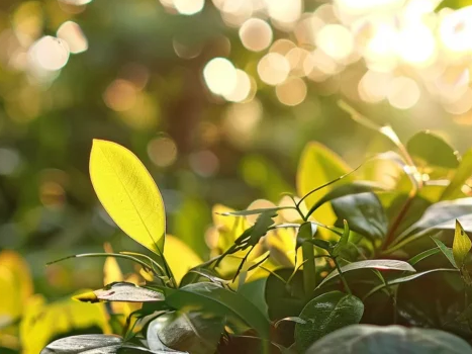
the yellow leaf at x=128, y=193 observed depth:
38.2 centimeters
farther item, the spot at x=434, y=163 vs the spot at x=131, y=208:
the spot at x=434, y=163
depth reading for the spot at x=356, y=194:
43.0 centimeters
depth to the spot at x=136, y=205:
38.1 centimeters
straight-line distance the spot at x=356, y=194 to the yellow leaf at x=128, y=193:
10.6 centimeters
measured distance the spot at x=434, y=163 to the spot at x=136, y=205:
16.9 centimeters
